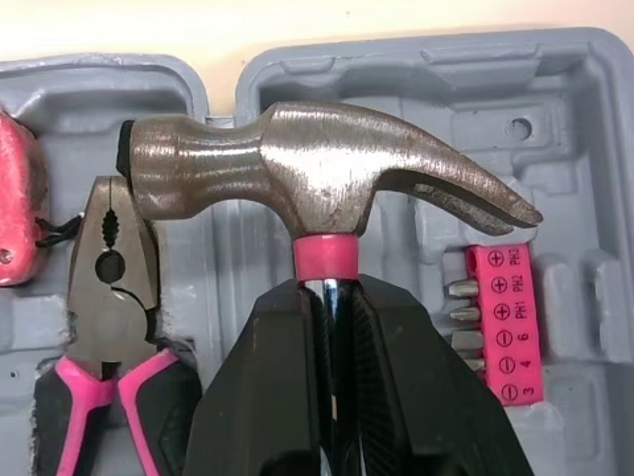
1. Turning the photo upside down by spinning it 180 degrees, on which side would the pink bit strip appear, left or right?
left
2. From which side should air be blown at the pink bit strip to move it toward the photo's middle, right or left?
right
